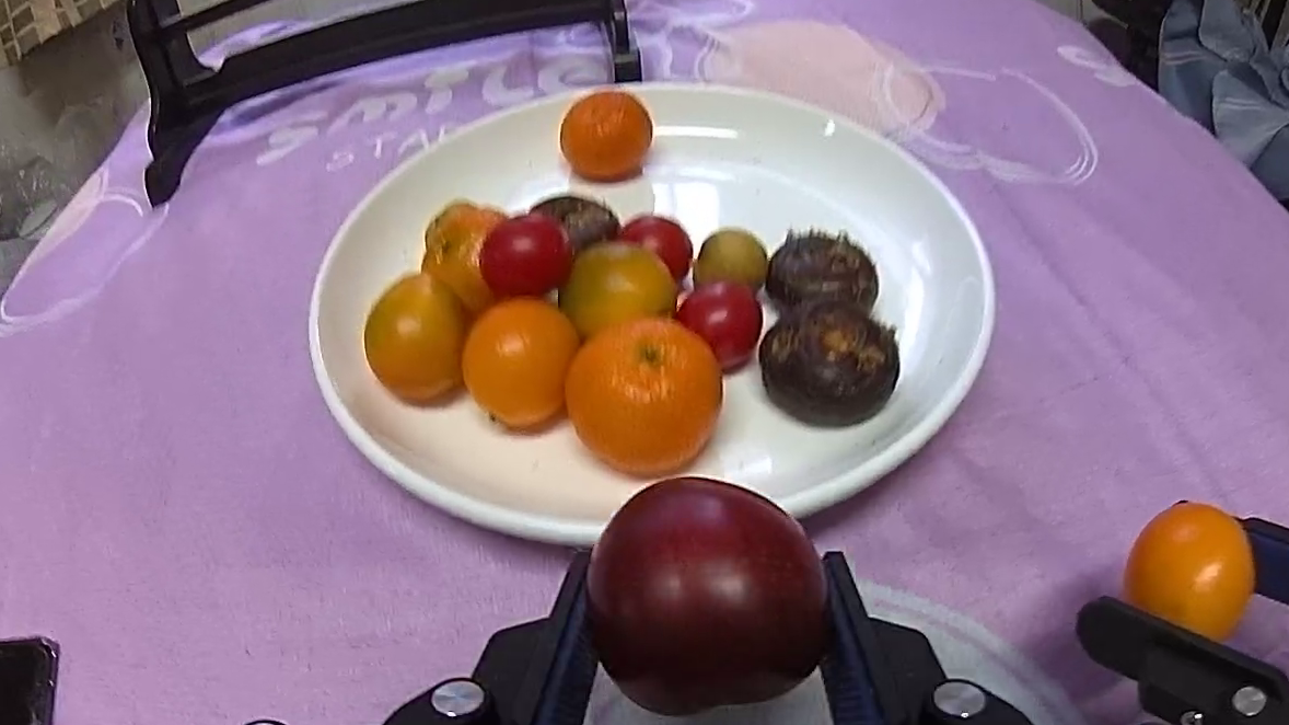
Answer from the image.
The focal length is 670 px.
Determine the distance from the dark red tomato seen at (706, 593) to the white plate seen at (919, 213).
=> 22.8 centimeters
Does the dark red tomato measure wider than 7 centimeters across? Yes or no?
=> no
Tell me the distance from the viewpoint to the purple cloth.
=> 25.5 centimeters
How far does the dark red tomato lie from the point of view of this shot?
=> 9.2 centimeters
